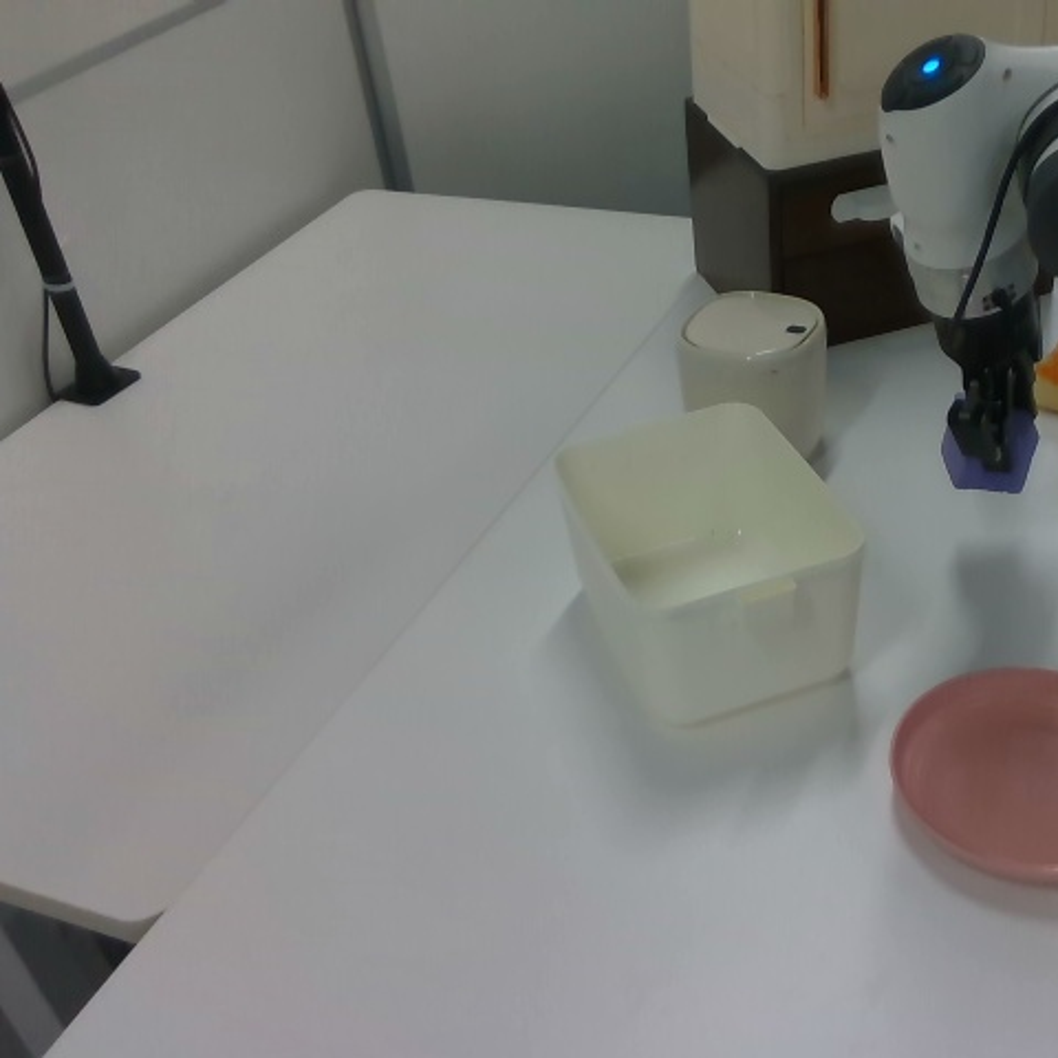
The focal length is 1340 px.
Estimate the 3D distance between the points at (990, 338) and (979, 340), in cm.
0.8
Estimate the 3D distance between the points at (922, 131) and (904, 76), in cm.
4.2
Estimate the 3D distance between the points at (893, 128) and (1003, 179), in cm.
8.3
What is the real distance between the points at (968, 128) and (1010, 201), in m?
0.079
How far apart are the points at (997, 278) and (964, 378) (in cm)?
10.4
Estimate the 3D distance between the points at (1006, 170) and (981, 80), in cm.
6.7
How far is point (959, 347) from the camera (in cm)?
99.4
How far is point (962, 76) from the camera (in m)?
0.834
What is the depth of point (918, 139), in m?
0.853
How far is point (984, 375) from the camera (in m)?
1.007
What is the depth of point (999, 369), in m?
1.024
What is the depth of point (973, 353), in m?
0.993
